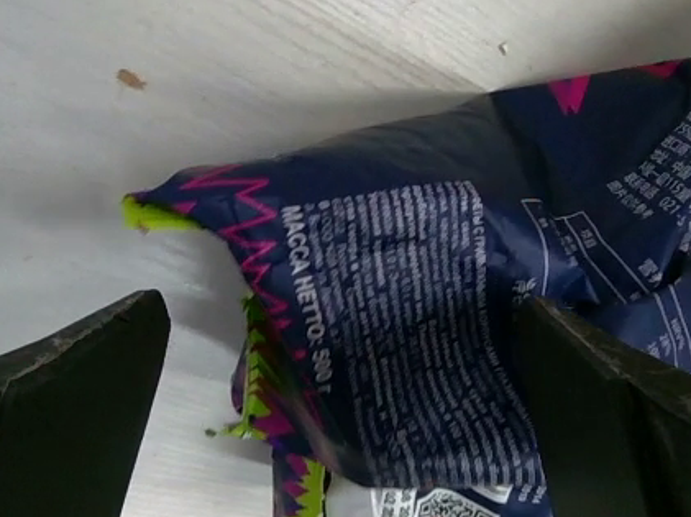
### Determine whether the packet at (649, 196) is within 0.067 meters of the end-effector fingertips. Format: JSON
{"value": false}

